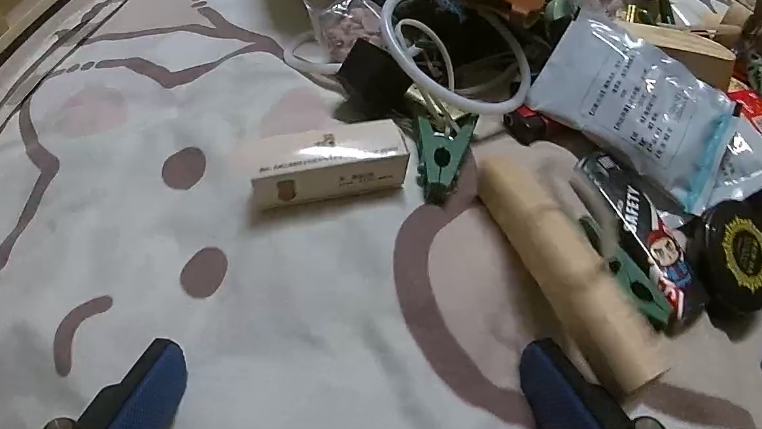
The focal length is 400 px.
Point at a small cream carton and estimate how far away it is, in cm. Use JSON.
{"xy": [336, 161], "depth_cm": 13.2}
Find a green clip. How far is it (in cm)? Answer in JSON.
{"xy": [441, 152], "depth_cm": 15.5}
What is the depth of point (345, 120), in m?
0.178
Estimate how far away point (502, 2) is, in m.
0.156
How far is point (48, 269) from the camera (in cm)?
13.1
